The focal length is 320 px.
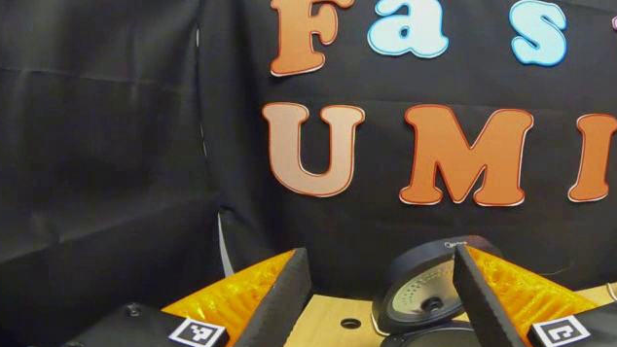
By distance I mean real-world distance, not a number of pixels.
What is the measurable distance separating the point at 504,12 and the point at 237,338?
3.269 feet

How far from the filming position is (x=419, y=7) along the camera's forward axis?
2.418ft

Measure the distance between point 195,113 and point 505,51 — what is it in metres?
1.01

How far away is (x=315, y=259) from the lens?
1.03m

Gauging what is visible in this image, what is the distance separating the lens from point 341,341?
734 millimetres

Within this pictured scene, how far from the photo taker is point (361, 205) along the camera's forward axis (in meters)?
0.91

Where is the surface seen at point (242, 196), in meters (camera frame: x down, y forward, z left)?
(0.098, 1.092, 0.235)

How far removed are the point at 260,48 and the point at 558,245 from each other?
1.20 m

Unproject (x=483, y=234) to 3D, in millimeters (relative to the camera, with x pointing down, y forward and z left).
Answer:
(226, 798, -495)

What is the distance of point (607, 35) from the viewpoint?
1.748ft

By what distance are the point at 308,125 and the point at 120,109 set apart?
547 millimetres

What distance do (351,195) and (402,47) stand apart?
0.52 m

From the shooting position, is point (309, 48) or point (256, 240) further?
point (256, 240)

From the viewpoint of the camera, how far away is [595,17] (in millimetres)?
535

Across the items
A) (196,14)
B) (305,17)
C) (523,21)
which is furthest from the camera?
(196,14)

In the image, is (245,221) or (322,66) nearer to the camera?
(322,66)

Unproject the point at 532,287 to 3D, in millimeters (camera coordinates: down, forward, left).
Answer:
(57, 92, -82)

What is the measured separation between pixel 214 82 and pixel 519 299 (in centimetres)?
107.8

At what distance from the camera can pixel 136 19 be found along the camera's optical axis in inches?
26.93

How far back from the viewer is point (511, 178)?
28.96 inches

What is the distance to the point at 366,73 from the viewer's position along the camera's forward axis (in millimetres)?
822

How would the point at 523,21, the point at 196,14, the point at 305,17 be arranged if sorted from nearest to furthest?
the point at 523,21, the point at 305,17, the point at 196,14

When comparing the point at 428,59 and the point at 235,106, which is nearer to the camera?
the point at 428,59
